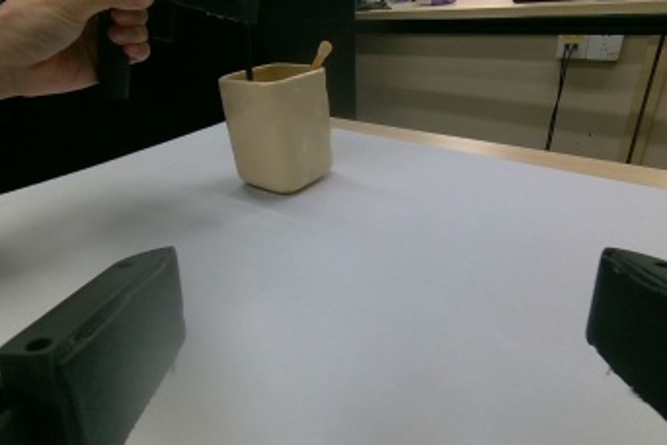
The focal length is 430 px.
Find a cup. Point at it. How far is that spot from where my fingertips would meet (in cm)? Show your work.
Where the fingertips would meet: at (379, 258), depth ≈ 11.2 cm
Cup: at (275, 106), depth ≈ 37.5 cm
Forward = object depth - fingertip depth = 37.5 - 11.2 = 26.3 cm
Right of the fingertips ≈ -7.1 cm
Down from the fingertips ≈ -11.9 cm
Total distance = sqrt(forward^2 + right^2 + down^2) = sqrt(26.3^2 + (-7.1)^2 + (-11.9)^2) = 29.7 cm
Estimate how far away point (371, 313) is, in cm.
26.7
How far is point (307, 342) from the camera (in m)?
0.249
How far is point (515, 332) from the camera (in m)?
0.242
